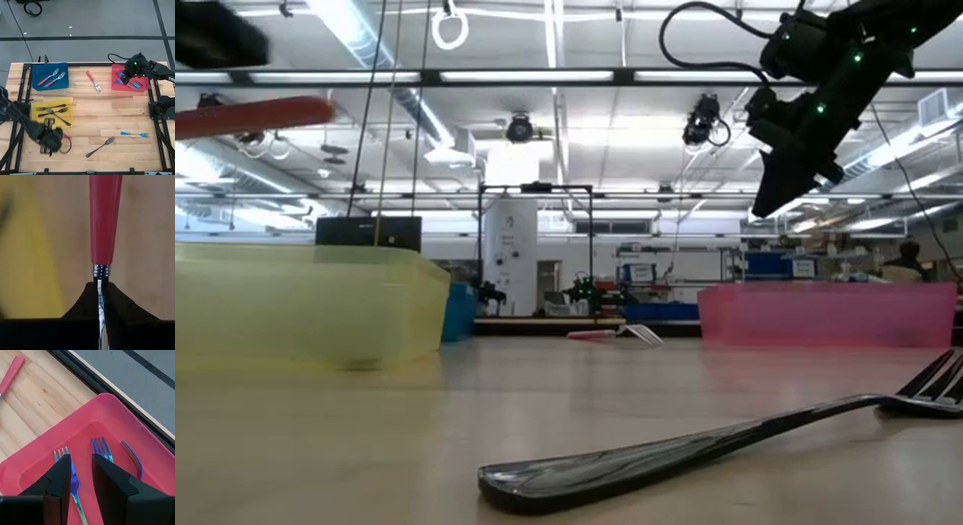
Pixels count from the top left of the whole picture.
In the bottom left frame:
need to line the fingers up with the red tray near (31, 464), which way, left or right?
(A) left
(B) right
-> (A) left
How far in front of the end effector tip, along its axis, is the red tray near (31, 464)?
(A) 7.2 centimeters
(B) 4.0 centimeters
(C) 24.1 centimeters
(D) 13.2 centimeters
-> (D) 13.2 centimeters
